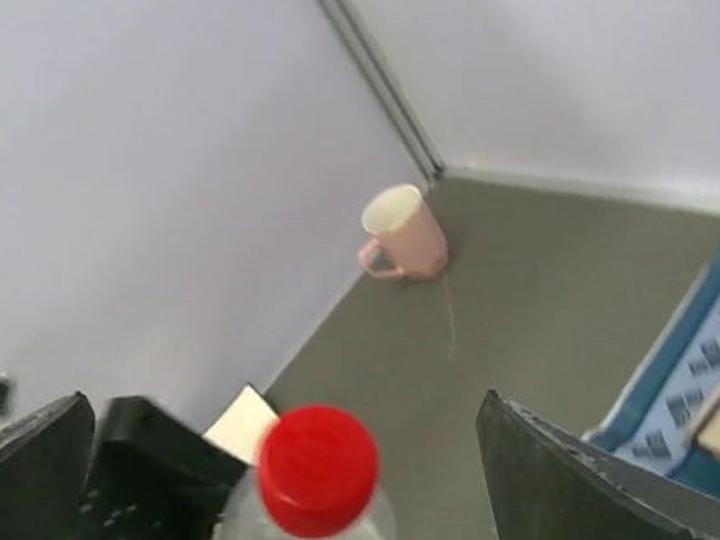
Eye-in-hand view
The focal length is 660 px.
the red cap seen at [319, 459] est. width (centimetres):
3.0
